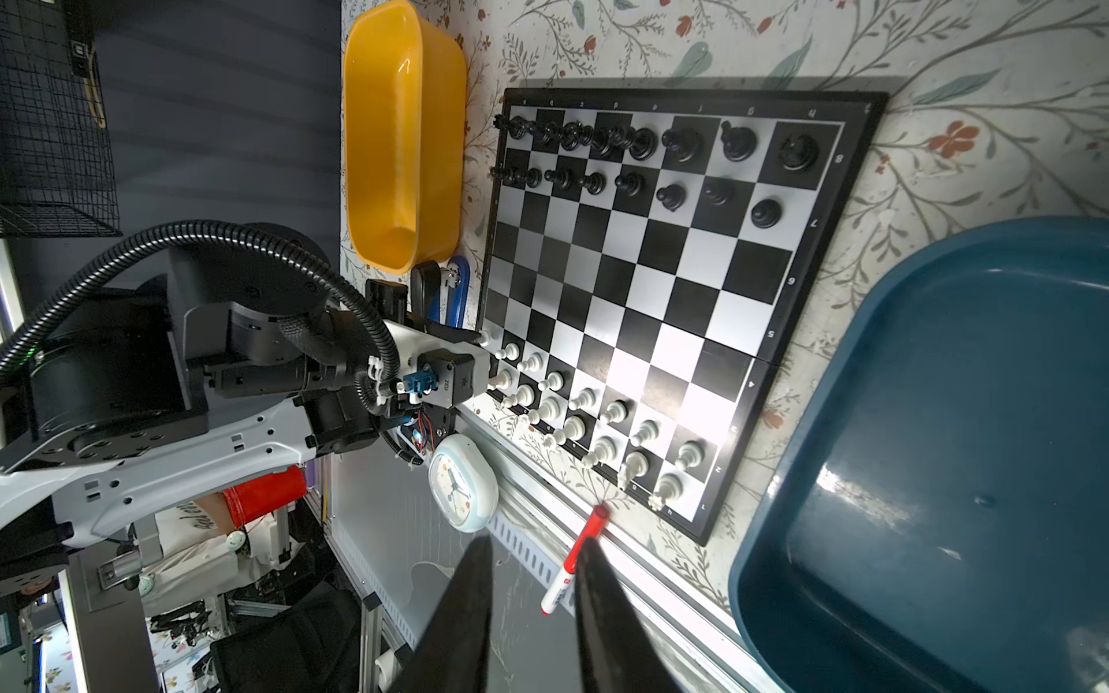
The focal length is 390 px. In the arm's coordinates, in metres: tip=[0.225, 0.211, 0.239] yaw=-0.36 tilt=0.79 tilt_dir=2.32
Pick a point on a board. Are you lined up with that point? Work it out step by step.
Board: at (652, 299)
Spot straight below the gripper: (752, 383)
Gap right in the picture ≈ -0.070 m
Gap up in the picture ≈ 0.049 m
Picture right, in the arm's axes = (cos(yaw), sin(yaw)) = (cos(-0.36), sin(-0.36)) = (0.936, -0.352)
Picture up, in the arm's axes = (-sin(yaw), cos(yaw)) = (0.352, 0.936)
Move = gap right · picture right + gap up · picture up = -0.070 · (0.936, -0.352) + 0.049 · (0.352, 0.936) = (-0.048, 0.071) m
Target = tip + move = (0.225, 0.211) + (-0.048, 0.071) = (0.177, 0.282) m
Distance to move = √((-0.048)² + 0.071²) = 0.086 m
Lined up (within 0.02 m)? 0.086 ≥ 0.02, so no
